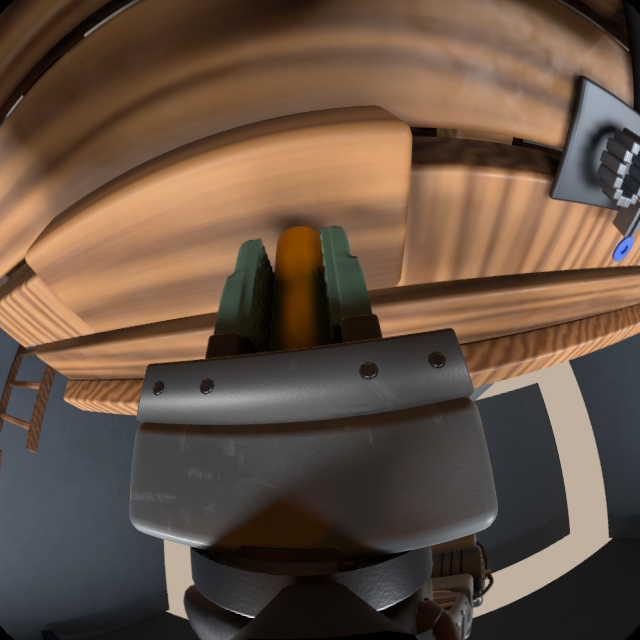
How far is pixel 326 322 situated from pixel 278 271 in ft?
0.12

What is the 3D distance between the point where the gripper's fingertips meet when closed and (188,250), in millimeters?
74

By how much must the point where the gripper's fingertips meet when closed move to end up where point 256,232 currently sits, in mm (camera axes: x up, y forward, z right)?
(21, 14, -25)

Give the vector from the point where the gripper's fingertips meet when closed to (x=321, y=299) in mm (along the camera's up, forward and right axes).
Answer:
(-20, -20, 11)

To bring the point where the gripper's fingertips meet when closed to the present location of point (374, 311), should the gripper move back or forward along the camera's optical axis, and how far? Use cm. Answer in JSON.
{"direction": "forward", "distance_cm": 18.4}

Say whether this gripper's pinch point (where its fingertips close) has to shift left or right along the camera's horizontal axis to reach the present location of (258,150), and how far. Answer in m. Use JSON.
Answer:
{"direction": "left", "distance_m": 0.018}

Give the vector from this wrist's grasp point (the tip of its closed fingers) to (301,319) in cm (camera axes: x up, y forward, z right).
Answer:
(-2.8, -3.0, 0.4)

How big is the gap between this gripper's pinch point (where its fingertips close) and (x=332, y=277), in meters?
0.04

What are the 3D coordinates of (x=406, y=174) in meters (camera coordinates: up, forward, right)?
(0.074, 0.117, 0.044)

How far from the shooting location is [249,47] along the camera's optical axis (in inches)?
3.64

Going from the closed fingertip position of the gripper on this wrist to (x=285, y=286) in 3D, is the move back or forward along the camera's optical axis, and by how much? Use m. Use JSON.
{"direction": "back", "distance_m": 0.018}

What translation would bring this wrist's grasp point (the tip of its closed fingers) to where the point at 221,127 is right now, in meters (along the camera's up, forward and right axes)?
(0.098, 0.007, -0.054)

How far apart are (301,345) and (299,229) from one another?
69 millimetres

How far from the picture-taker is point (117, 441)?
2.42 metres

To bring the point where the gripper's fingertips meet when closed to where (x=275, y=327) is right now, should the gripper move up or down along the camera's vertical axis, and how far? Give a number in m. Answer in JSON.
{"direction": "down", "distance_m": 0.031}

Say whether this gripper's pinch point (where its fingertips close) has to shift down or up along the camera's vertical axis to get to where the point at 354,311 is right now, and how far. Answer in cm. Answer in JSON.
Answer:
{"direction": "down", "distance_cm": 2.5}

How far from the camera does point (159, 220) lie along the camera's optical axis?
0.12m

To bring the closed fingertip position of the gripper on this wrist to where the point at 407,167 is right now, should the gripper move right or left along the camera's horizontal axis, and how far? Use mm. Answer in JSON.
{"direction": "right", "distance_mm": 54}

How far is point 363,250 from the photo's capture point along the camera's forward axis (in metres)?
0.16

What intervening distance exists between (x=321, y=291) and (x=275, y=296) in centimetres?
2.0
